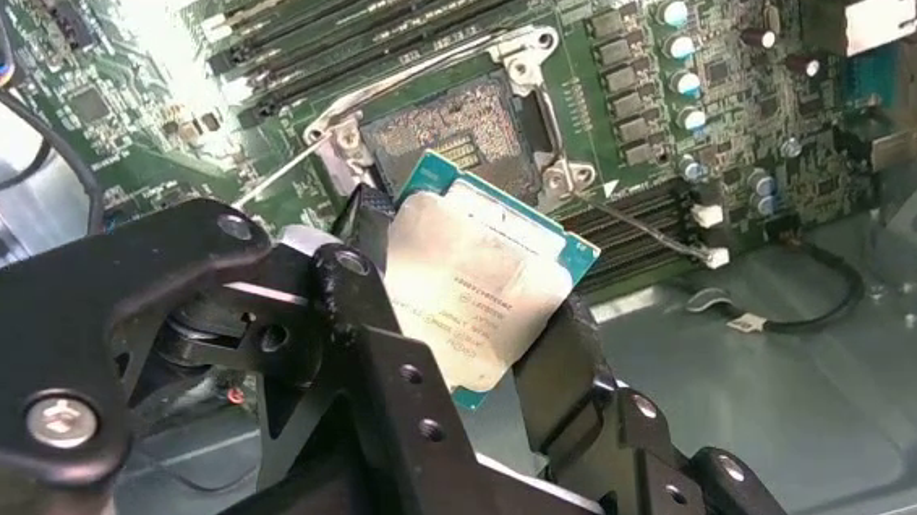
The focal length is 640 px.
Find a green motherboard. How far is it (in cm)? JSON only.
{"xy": [188, 52], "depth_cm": 23.7}
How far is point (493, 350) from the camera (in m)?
0.155
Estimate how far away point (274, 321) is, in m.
0.108
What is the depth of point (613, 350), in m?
0.278
